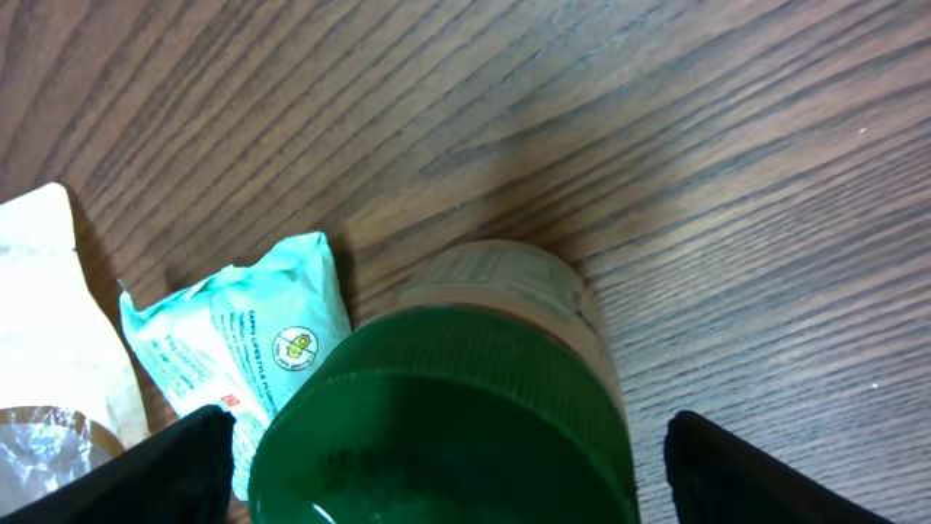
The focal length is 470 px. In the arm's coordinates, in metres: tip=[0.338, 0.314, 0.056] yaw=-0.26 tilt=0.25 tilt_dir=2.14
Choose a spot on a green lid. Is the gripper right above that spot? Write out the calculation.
Green lid: at (451, 424)
Spot straight below the gripper: (460, 433)
Offset right in the image ≈ 0.003 m
Offset up in the image ≈ 0.017 m
Image right, in the arm's axes = (cos(yaw), sin(yaw)) = (cos(-0.26), sin(-0.26)) = (0.966, -0.257)
Image up, in the arm's axes = (-sin(yaw), cos(yaw)) = (0.257, 0.966)
Move = offset right × image right + offset up × image up = 0.003 × (0.966, -0.257) + 0.017 × (0.257, 0.966) = (0.007, 0.016) m
Target = tip + move = (0.338, 0.314) + (0.007, 0.016) = (0.345, 0.330) m
Distance to move = √(0.007² + 0.016²) = 0.017 m
Lined up (within 0.02 m)? 0.017 < 0.02, so yes
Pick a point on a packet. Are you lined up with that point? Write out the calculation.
Packet: at (230, 342)
Spot straight below the gripper: (460, 433)
Offset right in the image ≈ -0.073 m
Offset up in the image ≈ 0.000 m
Image right, in the arm's axes = (cos(yaw), sin(yaw)) = (cos(-0.26), sin(-0.26)) = (0.966, -0.257)
Image up, in the arm's axes = (-sin(yaw), cos(yaw)) = (0.257, 0.966)
Move = offset right × image right + offset up × image up = -0.073 × (0.966, -0.257) + 0.000 × (0.257, 0.966) = (-0.071, 0.019) m
Target = tip + move = (0.338, 0.314) + (-0.071, 0.019) = (0.267, 0.333) m
Distance to move = √((-0.071)² + 0.019²) = 0.073 m
Lined up (within 0.02 m)? 0.073 ≥ 0.02, so no
